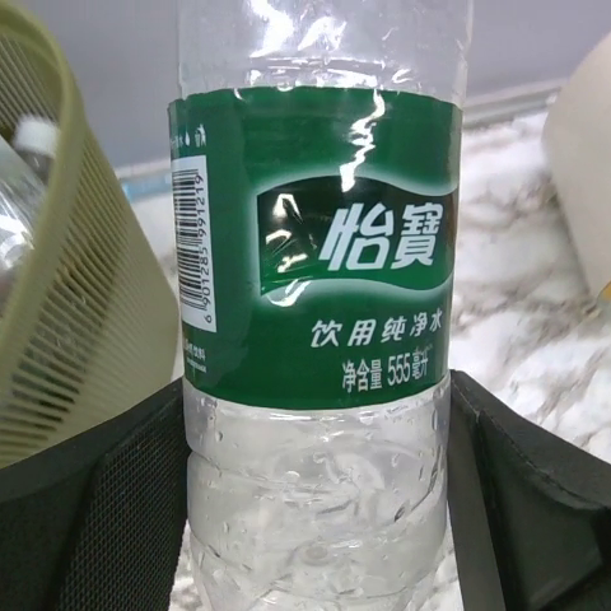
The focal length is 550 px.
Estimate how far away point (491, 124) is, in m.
0.616
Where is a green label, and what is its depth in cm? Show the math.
Location: (315, 171)
Opposite edges: (315, 88), (315, 407)
Apparent size = 407 - 88 = 319 px
Actual size: about 5.7 cm
Distance = focal length * actual size / apparent size = 550 * 5.7 / 319 = 9.8 cm
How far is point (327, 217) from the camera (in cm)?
9.6
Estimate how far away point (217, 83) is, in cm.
9.4
